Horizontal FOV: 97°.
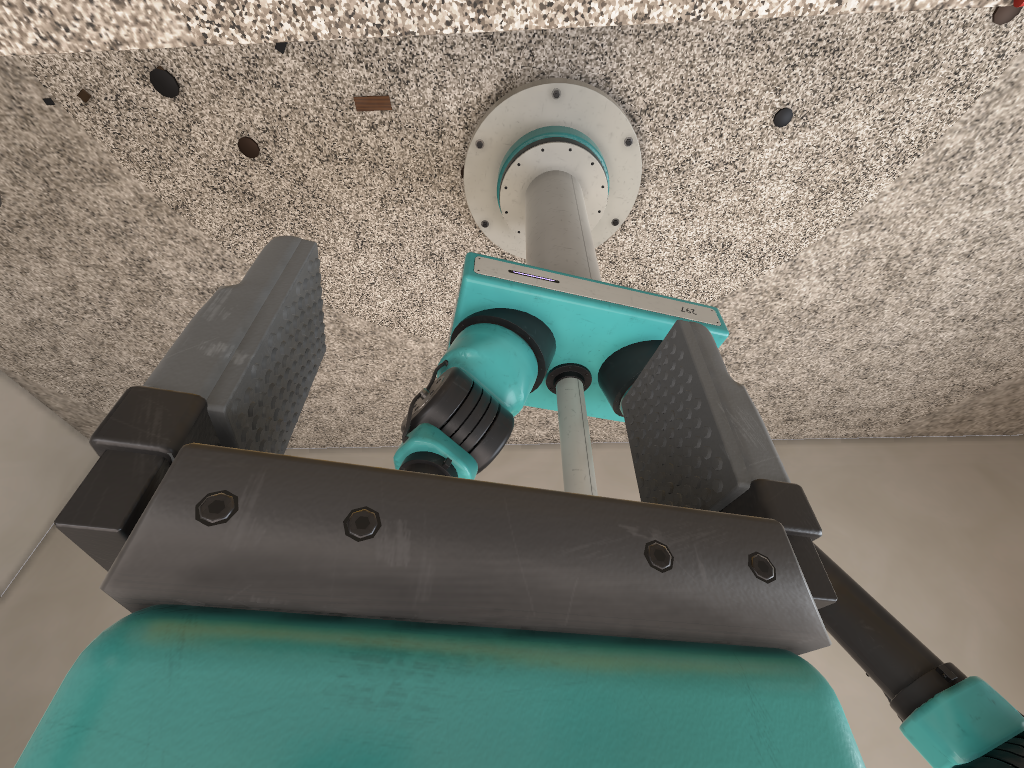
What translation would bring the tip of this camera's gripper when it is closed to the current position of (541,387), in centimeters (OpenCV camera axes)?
(6.4, 2.1, 77.0)

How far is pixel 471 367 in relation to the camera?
69.4 centimetres

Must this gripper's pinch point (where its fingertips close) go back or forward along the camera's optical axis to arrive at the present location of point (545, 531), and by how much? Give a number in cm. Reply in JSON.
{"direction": "back", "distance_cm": 6.5}

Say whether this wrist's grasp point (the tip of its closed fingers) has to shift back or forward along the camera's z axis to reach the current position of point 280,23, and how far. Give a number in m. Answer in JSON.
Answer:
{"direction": "forward", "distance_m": 0.428}

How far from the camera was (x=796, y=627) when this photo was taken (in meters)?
0.066

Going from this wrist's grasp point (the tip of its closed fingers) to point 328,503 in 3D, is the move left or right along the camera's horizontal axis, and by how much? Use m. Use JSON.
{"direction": "left", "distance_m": 0.020}

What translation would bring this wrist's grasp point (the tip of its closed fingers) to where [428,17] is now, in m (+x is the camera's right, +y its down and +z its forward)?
(-0.097, -0.435, 0.423)

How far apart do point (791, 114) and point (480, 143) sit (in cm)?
87.5

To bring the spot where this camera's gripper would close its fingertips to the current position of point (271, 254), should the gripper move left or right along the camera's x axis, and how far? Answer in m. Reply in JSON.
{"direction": "left", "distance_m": 0.048}

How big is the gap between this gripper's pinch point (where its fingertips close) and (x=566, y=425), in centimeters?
66.3

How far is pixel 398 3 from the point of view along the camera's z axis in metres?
0.544

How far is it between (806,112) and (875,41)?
0.189 metres

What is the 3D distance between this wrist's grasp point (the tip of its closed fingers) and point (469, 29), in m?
0.609

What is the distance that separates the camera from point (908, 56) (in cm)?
117.4

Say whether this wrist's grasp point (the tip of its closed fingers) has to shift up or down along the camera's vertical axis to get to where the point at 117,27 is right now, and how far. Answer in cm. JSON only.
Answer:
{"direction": "up", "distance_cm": 43.0}

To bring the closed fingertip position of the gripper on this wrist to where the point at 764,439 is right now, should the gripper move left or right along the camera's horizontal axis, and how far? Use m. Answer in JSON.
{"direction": "right", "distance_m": 0.061}

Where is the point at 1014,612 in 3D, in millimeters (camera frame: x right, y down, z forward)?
(2049, 932, 1842)

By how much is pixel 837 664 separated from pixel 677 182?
1.899m

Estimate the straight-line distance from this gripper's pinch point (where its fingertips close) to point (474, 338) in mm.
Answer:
589

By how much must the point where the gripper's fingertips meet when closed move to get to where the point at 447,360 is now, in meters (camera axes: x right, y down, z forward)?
(-0.098, -0.023, 0.587)
